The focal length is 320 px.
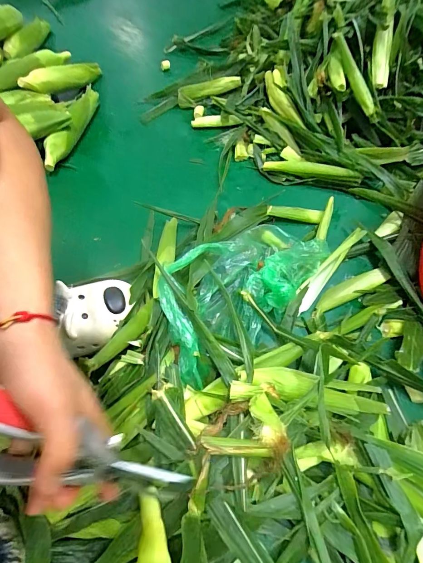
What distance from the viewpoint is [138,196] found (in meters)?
0.720

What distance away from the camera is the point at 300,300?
0.536 metres

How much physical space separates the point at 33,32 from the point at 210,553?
4.206 feet

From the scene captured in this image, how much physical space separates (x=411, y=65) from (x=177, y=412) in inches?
28.66

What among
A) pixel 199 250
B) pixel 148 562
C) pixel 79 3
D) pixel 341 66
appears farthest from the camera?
pixel 79 3

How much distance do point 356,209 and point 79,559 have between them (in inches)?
27.31

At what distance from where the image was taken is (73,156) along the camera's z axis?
2.406 feet

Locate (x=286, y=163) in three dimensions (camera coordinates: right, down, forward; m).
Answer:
(0.154, -0.241, 0.664)

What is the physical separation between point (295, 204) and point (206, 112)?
325 millimetres

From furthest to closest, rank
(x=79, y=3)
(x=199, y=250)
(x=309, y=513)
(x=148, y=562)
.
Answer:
1. (x=79, y=3)
2. (x=199, y=250)
3. (x=309, y=513)
4. (x=148, y=562)

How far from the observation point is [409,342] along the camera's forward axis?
48.2cm

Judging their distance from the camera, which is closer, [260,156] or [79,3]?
[260,156]

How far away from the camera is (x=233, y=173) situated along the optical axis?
69.8cm

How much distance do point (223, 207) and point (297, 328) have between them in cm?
28.1

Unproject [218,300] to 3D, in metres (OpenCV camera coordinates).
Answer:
(0.010, 0.029, 0.493)

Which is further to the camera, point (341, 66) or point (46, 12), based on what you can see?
point (46, 12)

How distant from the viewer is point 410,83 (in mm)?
618

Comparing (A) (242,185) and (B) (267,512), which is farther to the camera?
(A) (242,185)

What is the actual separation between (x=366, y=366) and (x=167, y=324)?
29.1 centimetres

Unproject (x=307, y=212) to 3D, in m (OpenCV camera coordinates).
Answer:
(0.182, -0.131, 0.617)

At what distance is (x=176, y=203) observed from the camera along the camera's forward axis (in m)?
0.694

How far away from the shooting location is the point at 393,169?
62.1cm

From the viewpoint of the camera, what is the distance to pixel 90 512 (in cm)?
39.7
